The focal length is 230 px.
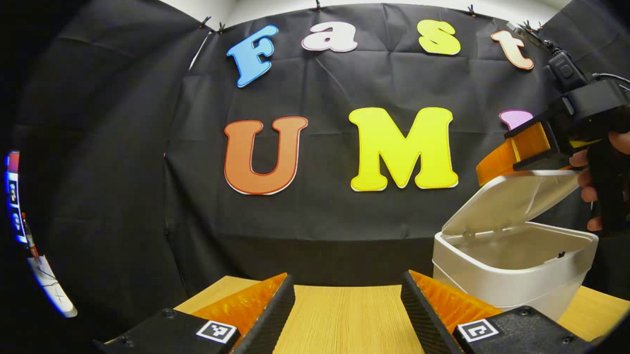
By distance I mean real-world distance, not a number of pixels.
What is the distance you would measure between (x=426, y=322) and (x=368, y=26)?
985mm

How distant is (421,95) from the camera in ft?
2.110

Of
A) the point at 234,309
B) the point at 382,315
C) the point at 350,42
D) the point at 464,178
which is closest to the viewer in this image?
the point at 234,309

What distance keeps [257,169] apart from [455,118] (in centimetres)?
66.6

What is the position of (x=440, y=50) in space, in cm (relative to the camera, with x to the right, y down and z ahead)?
(44.4, -55.4, 62.6)

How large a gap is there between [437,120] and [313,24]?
26.10 inches

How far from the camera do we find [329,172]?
2.143ft

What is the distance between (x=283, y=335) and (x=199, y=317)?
0.409 m

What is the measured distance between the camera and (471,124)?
59.9 cm

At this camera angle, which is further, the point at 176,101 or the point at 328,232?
the point at 176,101

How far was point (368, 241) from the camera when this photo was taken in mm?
578

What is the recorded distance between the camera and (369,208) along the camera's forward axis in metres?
0.615

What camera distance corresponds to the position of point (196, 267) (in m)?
0.673

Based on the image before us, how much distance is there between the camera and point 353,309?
454 millimetres

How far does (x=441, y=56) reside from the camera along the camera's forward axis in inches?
24.65

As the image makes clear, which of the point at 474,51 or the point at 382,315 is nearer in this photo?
the point at 382,315

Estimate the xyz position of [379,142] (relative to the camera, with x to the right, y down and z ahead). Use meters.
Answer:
(0.190, -0.119, 0.647)

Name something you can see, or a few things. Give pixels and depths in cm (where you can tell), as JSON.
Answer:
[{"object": "white desktop bin", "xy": [510, 269]}, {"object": "wooden desk", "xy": [340, 347], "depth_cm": 31.1}]
